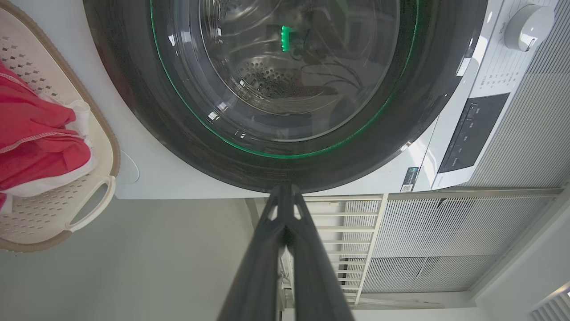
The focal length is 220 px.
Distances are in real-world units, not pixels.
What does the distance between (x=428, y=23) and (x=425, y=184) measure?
38.1 cm

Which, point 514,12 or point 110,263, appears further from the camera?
point 110,263

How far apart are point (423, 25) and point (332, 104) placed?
0.564 feet

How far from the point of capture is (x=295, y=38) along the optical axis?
36.7cm

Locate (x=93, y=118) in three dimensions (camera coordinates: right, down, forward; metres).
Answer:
(-0.342, -0.091, 0.374)

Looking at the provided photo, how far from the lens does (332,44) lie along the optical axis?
35.7 cm

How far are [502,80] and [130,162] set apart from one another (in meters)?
0.79

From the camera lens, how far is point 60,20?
32.9 cm

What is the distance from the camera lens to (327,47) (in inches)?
14.26

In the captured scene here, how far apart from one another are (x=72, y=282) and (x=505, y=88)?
1.02 m

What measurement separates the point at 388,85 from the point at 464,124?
25.4 centimetres

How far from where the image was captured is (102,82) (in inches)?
14.74

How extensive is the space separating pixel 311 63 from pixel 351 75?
0.241 ft

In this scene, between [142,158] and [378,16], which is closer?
[378,16]

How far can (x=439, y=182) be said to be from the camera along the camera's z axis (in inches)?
21.07

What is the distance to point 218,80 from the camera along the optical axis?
0.39 m

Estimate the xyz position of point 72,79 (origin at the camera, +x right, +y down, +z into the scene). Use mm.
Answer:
(-352, -149, 341)

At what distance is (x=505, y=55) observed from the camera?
390 millimetres

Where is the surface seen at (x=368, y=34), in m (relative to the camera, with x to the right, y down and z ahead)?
(0.127, -0.206, 0.325)

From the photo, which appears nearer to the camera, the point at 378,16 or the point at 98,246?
the point at 378,16

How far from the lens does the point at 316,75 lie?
390mm
